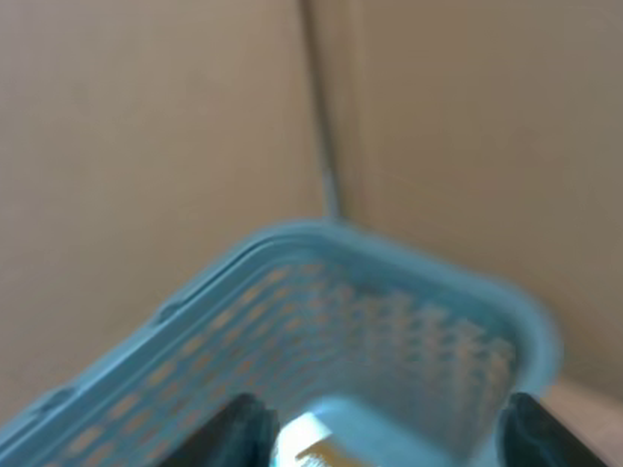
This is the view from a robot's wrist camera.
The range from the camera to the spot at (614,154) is 434 mm.
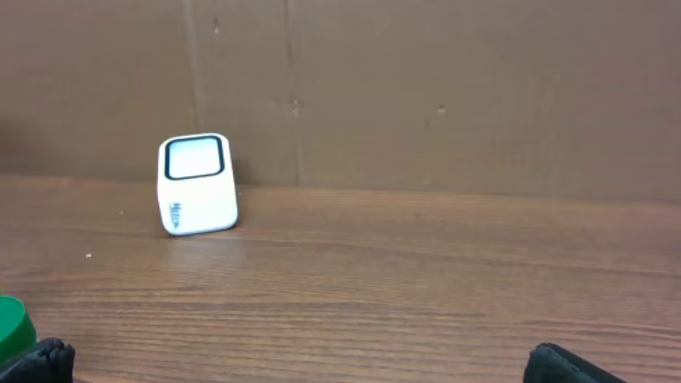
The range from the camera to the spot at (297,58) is 587 mm.
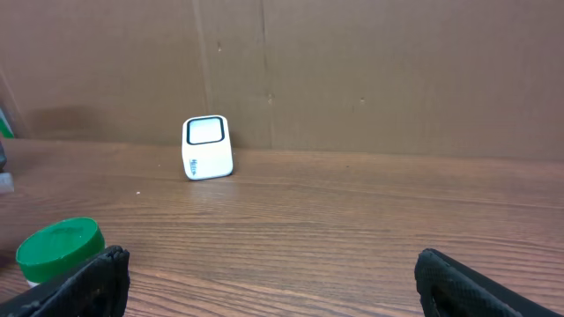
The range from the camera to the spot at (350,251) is 352 mm.
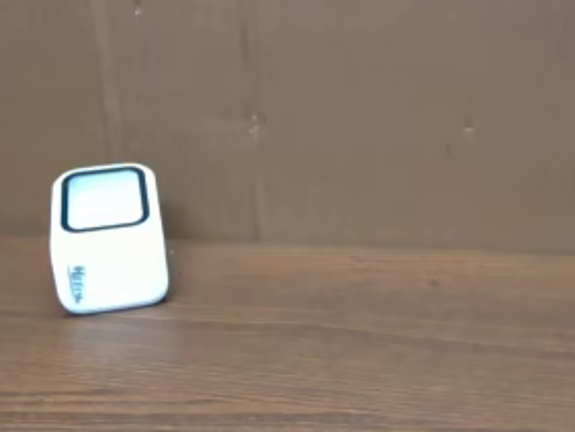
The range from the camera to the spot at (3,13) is 639 mm.
